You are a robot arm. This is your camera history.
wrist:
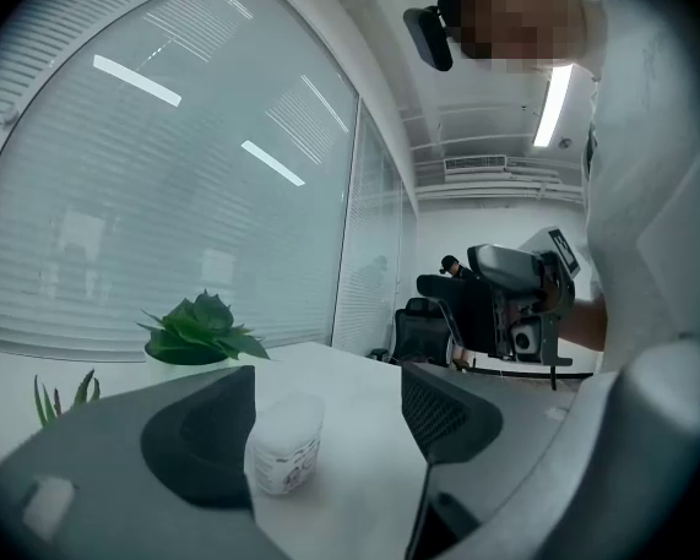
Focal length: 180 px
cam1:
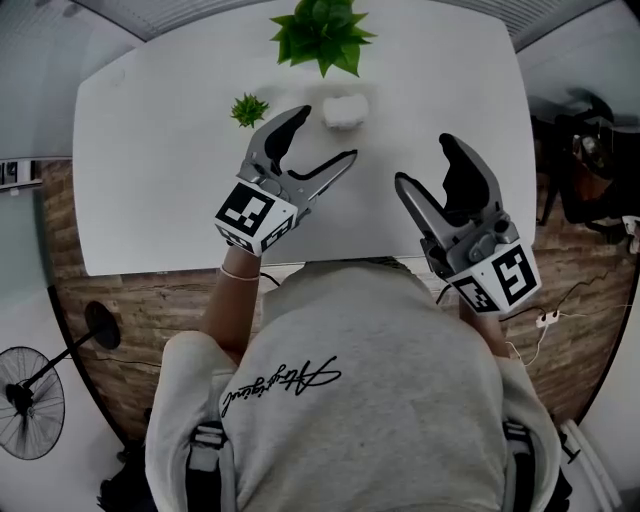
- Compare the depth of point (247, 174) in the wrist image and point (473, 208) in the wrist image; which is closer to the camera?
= point (247, 174) in the wrist image
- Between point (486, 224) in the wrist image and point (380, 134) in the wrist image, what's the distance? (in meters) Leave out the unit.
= 2.30
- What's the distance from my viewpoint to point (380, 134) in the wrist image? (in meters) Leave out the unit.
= 1.27
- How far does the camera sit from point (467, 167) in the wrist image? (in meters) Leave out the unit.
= 2.06
